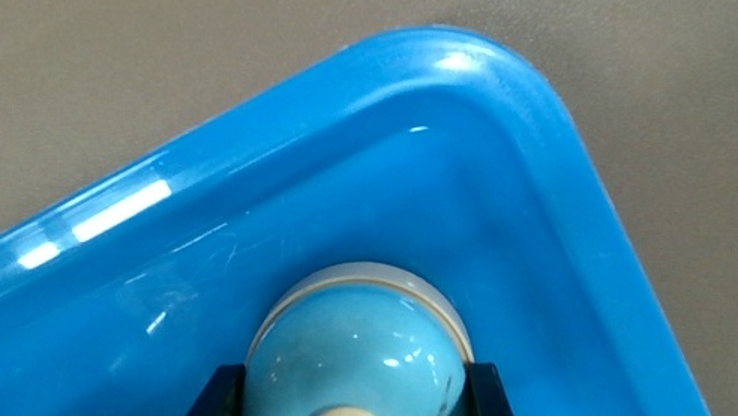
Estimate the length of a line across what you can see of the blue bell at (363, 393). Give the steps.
Real size ≈ 5.3 cm
Opposite edges: (244, 384), (465, 401)
Apparent size = √((465 - 244)² + (401 - 384)²) = 222 px
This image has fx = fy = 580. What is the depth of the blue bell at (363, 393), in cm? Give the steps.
Depth = focal length × real size / apparent size = 580 × 5.3 / 222 = 13.8 cm
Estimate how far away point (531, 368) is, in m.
0.169
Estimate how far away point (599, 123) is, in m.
0.163
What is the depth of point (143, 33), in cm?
16.3
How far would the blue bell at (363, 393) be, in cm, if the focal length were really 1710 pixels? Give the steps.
Depth = focal length × real size / apparent size = 1710 × 5.3 / 222 = 40.8 cm
